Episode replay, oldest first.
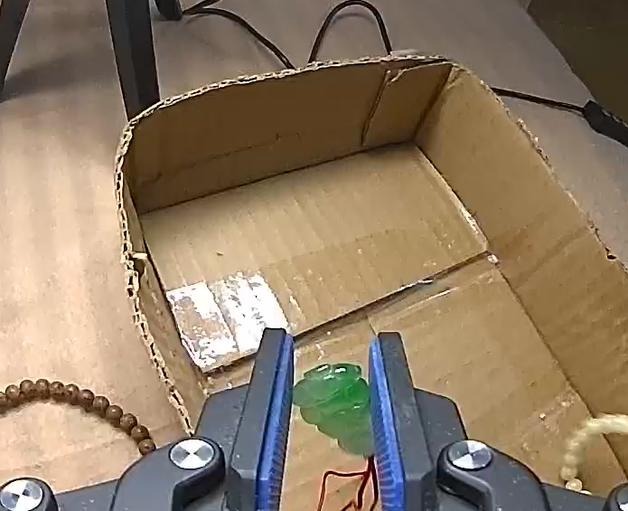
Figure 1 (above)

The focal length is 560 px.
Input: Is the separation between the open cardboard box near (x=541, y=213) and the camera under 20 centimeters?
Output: no
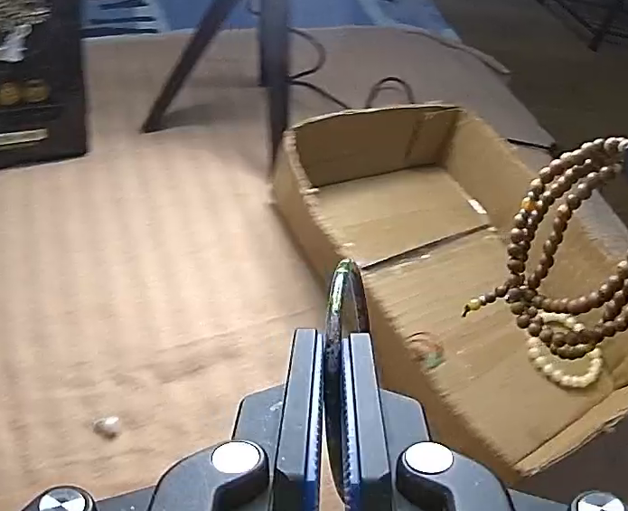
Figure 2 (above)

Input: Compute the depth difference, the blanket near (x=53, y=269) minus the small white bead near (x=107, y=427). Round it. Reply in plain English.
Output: Behind the small white bead near (x=107, y=427), at a greater camera distance, sits the blanket near (x=53, y=269), by 5 centimeters.
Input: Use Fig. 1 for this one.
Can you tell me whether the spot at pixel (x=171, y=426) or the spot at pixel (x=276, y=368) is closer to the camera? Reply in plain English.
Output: Of the two, the spot at pixel (x=171, y=426) and the spot at pixel (x=276, y=368), the one nearest the camera is the spot at pixel (x=276, y=368).
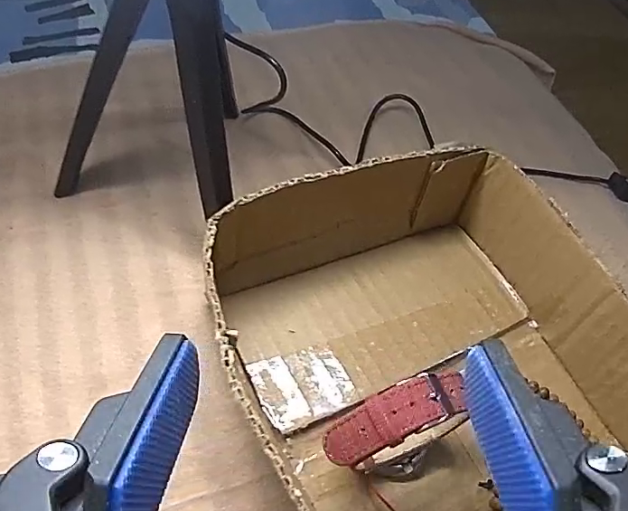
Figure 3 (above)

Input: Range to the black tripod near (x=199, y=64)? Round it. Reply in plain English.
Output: From the viewpoint of this photo, the black tripod near (x=199, y=64) is 23 centimeters away.
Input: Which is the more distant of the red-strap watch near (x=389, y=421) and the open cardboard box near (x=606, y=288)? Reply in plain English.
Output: Checking the red-strap watch near (x=389, y=421) against the open cardboard box near (x=606, y=288), the farther from the camera turns out to be the open cardboard box.
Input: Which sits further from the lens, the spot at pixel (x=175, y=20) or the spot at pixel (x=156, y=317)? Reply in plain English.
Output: Comparing the spot at pixel (x=156, y=317) with the spot at pixel (x=175, y=20), the object at greater depth is the spot at pixel (x=156, y=317).
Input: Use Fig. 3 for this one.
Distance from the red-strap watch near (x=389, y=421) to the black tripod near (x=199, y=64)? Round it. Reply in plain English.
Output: The distance of the black tripod near (x=199, y=64) from the red-strap watch near (x=389, y=421) is about 17 centimeters.
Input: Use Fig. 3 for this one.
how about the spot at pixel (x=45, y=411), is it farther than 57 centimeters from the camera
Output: no
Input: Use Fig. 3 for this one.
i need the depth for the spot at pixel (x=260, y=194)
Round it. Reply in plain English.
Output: The distance between the lens and the spot at pixel (x=260, y=194) is 24 centimeters.
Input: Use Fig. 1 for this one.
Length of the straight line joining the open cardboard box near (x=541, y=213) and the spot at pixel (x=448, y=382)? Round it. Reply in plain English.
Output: A string stretched from the open cardboard box near (x=541, y=213) to the spot at pixel (x=448, y=382) would measure 9 centimeters.
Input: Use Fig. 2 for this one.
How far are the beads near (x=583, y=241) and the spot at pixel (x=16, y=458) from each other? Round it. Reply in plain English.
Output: The real-world distance between the beads near (x=583, y=241) and the spot at pixel (x=16, y=458) is approximately 38 centimeters.
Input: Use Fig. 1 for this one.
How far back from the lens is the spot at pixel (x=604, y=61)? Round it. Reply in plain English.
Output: In camera coordinates, the spot at pixel (x=604, y=61) has a depth of 101 centimeters.
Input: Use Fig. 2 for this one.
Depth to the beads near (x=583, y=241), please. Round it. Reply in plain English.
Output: By my estimate, the beads near (x=583, y=241) are 36 centimeters from the camera.
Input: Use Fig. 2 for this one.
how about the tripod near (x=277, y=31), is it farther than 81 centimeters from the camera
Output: no
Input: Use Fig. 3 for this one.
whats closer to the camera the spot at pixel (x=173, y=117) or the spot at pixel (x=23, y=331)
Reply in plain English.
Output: Comparing how far the spot at pixel (x=173, y=117) and the spot at pixel (x=23, y=331) are from the camera, the nearer is the spot at pixel (x=23, y=331).
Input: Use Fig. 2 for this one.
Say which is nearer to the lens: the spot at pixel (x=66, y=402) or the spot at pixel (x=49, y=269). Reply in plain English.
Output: Of the spot at pixel (x=66, y=402) and the spot at pixel (x=49, y=269), the camera is closer to the spot at pixel (x=66, y=402).
